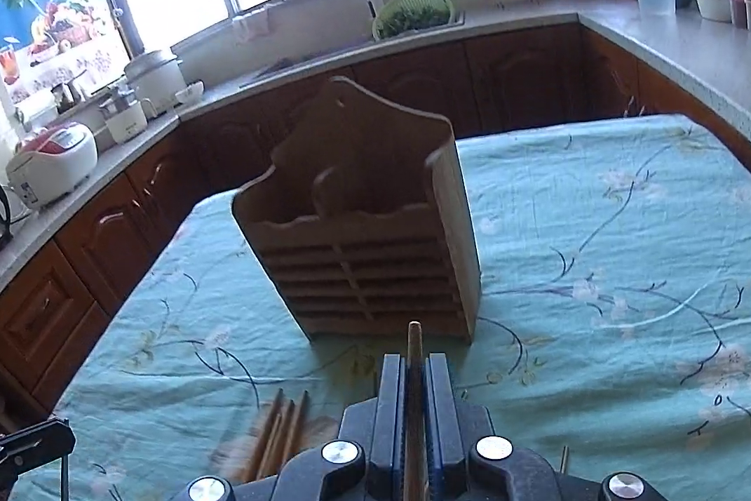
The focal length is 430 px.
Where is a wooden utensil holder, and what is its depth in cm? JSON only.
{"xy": [358, 227], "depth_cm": 26.1}
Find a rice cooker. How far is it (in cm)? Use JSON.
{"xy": [55, 161], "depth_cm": 92.3}
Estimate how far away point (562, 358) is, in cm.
26.8
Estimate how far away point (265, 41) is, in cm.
168.5
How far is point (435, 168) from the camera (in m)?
0.235
